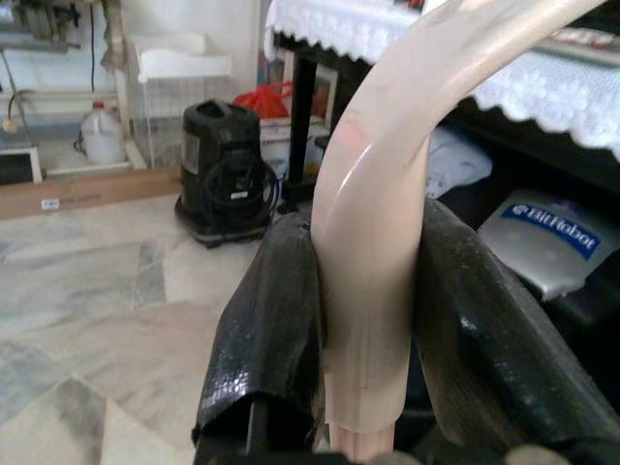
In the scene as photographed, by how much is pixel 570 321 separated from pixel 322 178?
0.63 metres

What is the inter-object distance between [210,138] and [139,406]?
69.8cm

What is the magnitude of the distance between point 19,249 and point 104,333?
1.490 feet

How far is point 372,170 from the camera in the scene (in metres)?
0.06

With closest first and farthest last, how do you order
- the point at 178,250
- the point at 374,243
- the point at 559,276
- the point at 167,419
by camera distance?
the point at 374,243 < the point at 559,276 < the point at 167,419 < the point at 178,250

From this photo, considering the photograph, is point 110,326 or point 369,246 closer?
point 369,246

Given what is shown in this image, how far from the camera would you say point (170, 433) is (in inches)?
31.45

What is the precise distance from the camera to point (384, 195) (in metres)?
0.06

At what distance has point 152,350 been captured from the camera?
93.4 cm

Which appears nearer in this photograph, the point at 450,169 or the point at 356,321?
the point at 356,321

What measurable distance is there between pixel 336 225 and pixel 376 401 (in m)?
0.05

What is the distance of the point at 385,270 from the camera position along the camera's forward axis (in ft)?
0.23

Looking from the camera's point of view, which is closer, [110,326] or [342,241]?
[342,241]

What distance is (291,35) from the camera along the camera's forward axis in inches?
43.91

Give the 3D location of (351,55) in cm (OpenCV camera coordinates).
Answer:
(9.5, -40.5, 92.7)

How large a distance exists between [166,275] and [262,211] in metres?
0.35

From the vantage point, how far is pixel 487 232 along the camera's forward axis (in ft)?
2.12

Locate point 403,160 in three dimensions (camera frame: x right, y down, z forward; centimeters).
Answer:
(1.5, -1.1, 6.2)

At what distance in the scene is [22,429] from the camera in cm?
77.9

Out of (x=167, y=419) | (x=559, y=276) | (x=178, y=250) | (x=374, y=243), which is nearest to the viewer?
(x=374, y=243)

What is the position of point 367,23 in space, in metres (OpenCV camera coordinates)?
(0.125, -0.449, 0.867)

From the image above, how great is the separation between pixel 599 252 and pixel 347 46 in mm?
676

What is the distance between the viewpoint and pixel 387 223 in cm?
6.6
